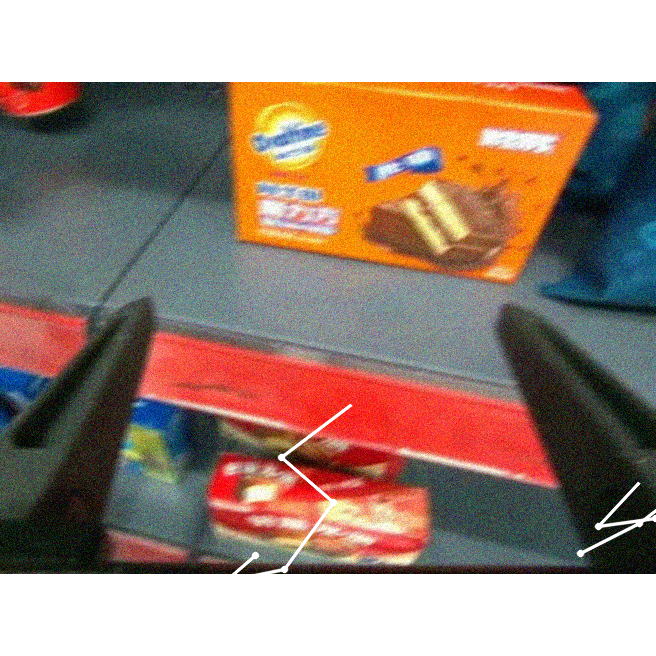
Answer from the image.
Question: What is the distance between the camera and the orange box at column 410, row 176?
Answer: 24.7 cm

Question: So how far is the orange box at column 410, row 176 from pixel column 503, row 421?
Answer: 13.8 cm

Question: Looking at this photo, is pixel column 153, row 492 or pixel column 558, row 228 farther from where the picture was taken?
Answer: pixel column 153, row 492

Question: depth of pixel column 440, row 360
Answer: 23.8 cm

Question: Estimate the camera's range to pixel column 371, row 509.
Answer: 48.3 cm

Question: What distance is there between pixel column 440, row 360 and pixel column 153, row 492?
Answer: 47.3 cm

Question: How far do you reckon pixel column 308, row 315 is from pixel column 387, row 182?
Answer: 8.6 cm

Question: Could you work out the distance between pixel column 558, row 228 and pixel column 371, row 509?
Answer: 32.8 cm

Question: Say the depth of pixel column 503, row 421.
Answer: 23.4 cm

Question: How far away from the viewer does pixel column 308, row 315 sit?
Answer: 25.2 cm

